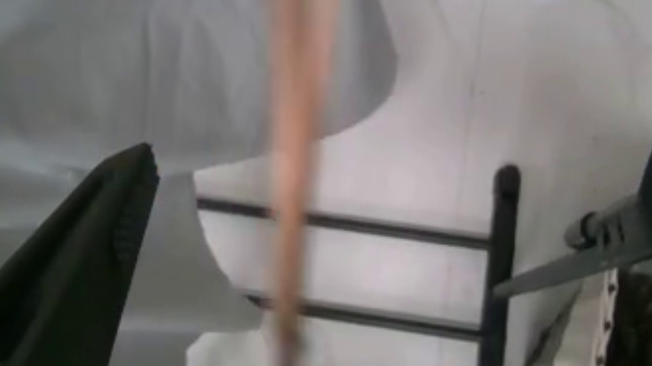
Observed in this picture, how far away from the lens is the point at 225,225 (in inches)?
42.60

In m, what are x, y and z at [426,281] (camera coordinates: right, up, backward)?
(0.161, -0.156, -1.018)

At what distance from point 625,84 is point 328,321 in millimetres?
636

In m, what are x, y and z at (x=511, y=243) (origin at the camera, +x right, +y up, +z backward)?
(0.293, -0.094, -0.996)

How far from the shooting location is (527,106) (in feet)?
3.51

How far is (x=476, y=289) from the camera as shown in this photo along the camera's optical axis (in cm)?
100.8

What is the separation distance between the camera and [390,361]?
3.283 feet

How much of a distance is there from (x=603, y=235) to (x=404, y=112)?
24.43 inches

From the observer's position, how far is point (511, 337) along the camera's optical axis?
3.219 ft

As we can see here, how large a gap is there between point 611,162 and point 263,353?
645 mm

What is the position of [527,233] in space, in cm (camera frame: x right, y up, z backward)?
(32.4, -8.0, -101.6)

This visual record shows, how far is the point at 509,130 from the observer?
1.06 metres

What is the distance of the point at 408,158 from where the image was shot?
3.499ft

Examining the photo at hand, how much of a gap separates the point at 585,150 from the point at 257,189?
550 millimetres

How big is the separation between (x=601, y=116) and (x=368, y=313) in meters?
0.51

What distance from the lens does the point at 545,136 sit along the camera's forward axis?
1054 millimetres

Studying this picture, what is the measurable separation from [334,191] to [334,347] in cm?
25.0

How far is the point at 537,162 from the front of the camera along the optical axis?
1.04 m
